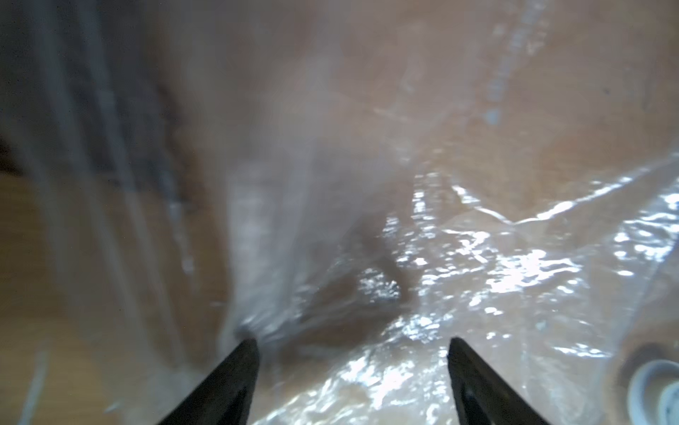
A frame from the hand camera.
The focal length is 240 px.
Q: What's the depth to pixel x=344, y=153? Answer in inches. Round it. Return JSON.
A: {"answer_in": 4}
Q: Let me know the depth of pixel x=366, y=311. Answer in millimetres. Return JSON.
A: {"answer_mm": 108}
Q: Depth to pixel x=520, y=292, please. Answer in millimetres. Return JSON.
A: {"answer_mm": 116}
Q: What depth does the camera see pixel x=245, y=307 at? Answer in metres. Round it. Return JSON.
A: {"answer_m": 0.10}
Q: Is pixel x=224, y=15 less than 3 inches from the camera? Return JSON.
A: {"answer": false}
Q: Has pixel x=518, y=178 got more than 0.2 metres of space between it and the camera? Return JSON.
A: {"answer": false}
